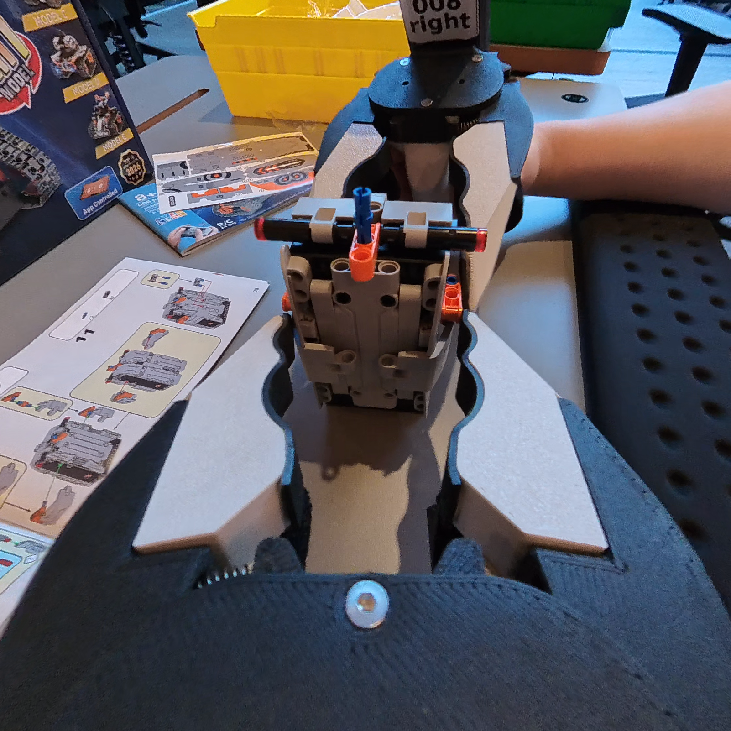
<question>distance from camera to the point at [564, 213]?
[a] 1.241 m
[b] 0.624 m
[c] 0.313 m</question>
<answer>[c] 0.313 m</answer>
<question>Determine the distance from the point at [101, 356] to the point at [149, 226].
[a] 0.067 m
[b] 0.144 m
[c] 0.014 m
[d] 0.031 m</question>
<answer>[b] 0.144 m</answer>
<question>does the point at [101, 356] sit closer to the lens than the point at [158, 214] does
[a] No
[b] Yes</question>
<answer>[b] Yes</answer>
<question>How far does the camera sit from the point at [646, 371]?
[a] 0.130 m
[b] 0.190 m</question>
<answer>[b] 0.190 m</answer>
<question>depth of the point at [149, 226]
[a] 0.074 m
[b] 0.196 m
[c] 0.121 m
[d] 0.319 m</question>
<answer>[d] 0.319 m</answer>
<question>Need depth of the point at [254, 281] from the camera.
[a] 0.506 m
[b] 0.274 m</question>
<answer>[b] 0.274 m</answer>
